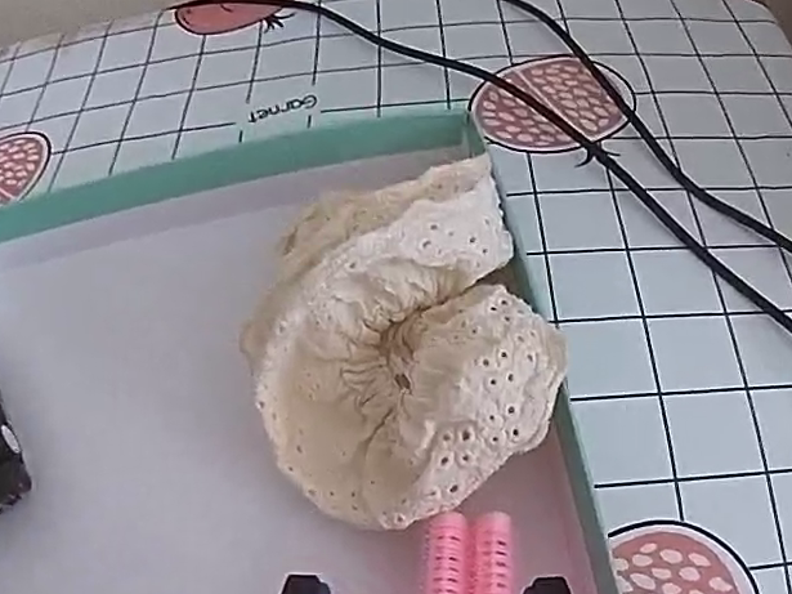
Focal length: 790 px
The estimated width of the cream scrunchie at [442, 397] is seventy-six millimetres.
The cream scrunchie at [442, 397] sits one hundred ninety-one millimetres from the camera.
